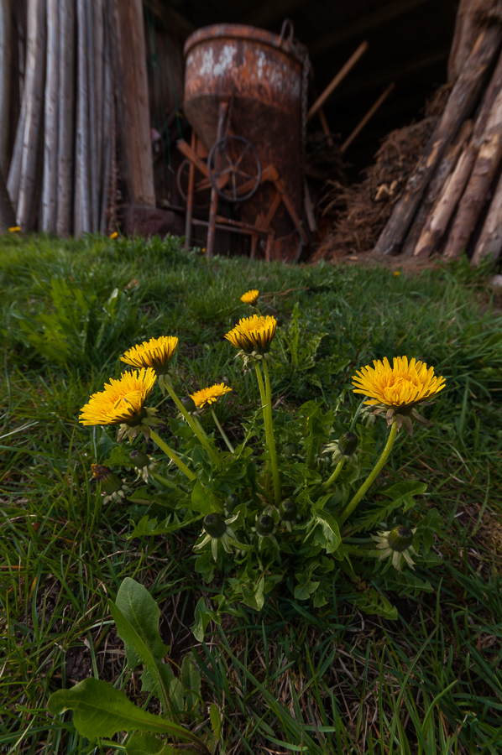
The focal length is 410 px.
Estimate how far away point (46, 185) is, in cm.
253.2
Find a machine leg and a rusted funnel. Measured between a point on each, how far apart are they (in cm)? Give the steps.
Machine leg: pixel (212, 190), depth ≈ 292.8 cm
Rusted funnel: pixel (251, 106), depth ≈ 290.0 cm
Difference across the image ≈ 64.8 cm
Depth difference = 292.8 - 290.0 = 2.8 cm
Distance = sqrt(difference across the image^2 + depth difference^2) = sqrt(64.8^2 + 2.8^2) = 64.9 cm
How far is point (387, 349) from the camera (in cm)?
129.4
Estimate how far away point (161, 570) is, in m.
0.936
